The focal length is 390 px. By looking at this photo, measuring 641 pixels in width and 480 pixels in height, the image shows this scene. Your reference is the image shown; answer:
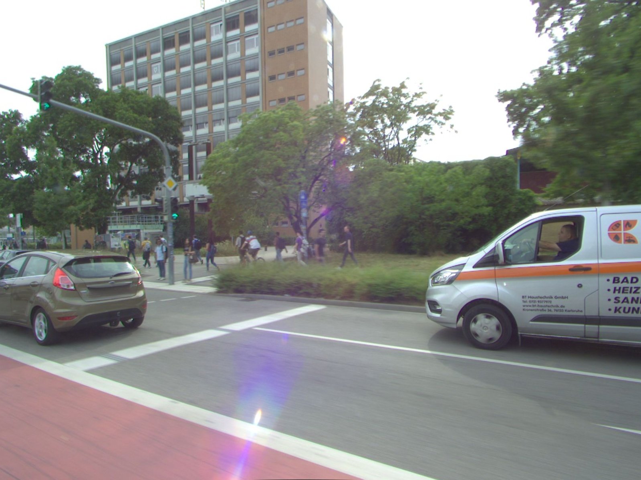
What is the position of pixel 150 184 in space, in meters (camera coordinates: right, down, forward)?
(-19.38, -6.08, 43.95)

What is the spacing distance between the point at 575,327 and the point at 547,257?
3.02 ft

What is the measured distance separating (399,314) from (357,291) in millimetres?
1396

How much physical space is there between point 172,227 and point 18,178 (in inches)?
775

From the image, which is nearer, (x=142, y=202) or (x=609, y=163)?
(x=609, y=163)

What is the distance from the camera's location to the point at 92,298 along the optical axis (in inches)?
225

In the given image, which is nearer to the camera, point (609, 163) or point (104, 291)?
point (104, 291)

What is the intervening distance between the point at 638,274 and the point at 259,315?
636 centimetres

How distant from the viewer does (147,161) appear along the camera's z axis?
44.1m

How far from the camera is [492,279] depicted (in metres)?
5.67

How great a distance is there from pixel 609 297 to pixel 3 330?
31.3ft

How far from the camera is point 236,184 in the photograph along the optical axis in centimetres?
1699

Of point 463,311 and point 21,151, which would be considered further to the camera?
point 21,151

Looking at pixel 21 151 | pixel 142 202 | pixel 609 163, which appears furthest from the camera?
pixel 142 202

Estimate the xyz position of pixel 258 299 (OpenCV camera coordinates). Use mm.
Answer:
(-1737, 1584, 10883)

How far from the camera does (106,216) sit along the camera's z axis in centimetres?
3994

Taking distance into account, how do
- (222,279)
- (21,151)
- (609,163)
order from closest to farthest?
(609,163) < (222,279) < (21,151)

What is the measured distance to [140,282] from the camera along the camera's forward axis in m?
6.42

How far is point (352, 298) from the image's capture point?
1005 centimetres

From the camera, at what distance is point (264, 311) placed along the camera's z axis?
8969 mm

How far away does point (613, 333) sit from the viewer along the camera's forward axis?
498 centimetres

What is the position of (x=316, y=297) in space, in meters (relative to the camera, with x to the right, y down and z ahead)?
(-0.12, 1.45, 10.38)

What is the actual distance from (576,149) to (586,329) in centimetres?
497
